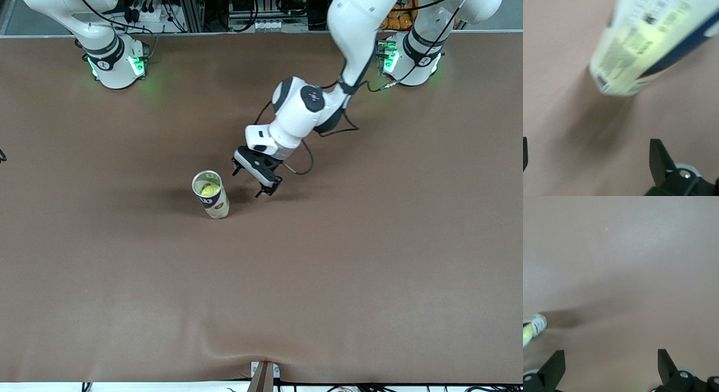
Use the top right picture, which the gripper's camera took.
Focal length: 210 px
end-effector offset to the can at (675,21) (centimetres; count right and up and forward as positive) = [+5.3, +9.5, -3.5]
